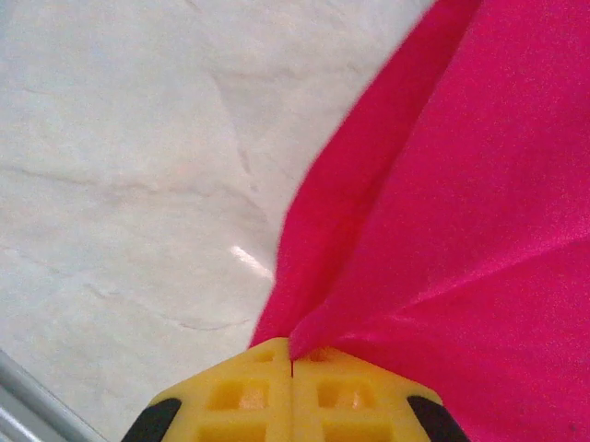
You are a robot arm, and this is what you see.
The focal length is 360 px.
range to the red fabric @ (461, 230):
12.4 cm
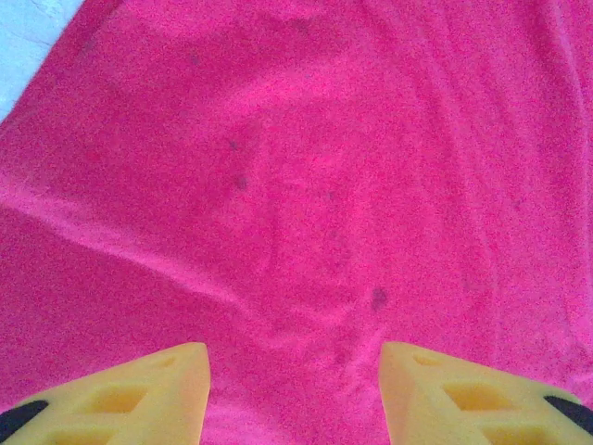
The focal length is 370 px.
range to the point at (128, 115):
15.0 cm
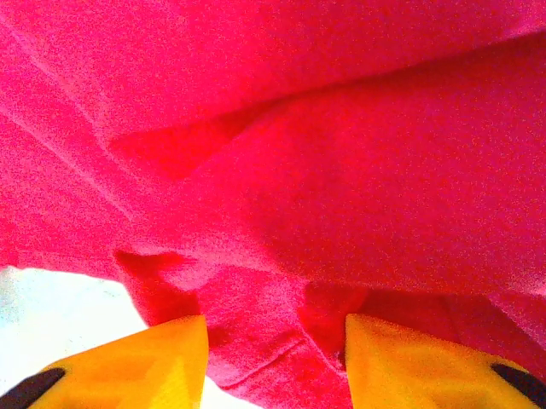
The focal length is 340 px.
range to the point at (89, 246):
21.1 cm
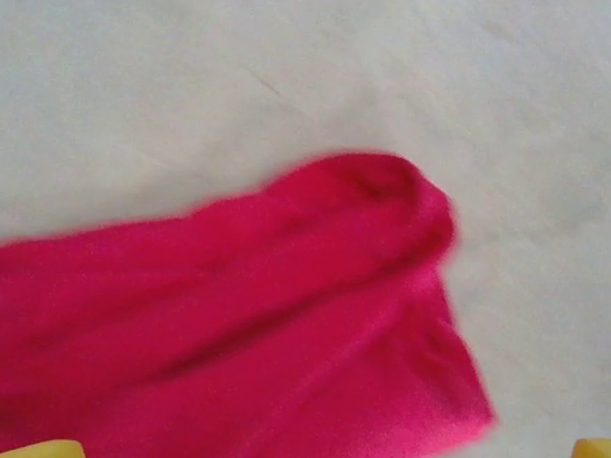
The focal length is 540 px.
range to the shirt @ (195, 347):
23.1 cm
